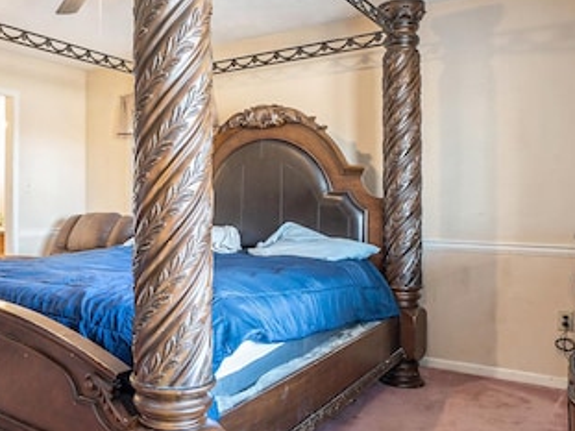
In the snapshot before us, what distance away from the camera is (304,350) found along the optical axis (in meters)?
2.58

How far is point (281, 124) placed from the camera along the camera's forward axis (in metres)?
4.29

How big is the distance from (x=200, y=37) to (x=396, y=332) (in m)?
2.62

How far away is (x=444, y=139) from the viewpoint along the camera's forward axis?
411 centimetres

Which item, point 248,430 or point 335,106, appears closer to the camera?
point 248,430

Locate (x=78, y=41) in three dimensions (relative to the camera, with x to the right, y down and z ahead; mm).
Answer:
(-1840, -1535, 4549)

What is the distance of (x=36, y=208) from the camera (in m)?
5.02

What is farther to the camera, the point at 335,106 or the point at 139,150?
the point at 335,106

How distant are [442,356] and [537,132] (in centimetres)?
162

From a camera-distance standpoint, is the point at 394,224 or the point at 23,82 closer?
the point at 394,224

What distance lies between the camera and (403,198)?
3.66 metres

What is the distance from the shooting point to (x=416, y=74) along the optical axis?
367 centimetres

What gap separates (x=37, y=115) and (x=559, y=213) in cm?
435

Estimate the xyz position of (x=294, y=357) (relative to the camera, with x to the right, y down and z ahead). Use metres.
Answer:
(0.02, 0.63, 2.50)

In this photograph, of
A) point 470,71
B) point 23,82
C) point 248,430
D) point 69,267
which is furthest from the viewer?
point 23,82

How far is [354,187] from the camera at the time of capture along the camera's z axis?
13.3 ft

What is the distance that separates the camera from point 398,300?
3712 mm

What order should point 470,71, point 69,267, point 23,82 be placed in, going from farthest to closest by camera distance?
point 23,82, point 470,71, point 69,267

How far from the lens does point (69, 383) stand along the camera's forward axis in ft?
6.23

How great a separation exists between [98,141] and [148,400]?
4448mm

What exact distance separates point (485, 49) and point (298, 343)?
2.57 metres

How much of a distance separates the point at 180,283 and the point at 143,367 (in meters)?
0.27

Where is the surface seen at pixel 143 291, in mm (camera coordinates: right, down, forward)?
(-423, 221, 1548)
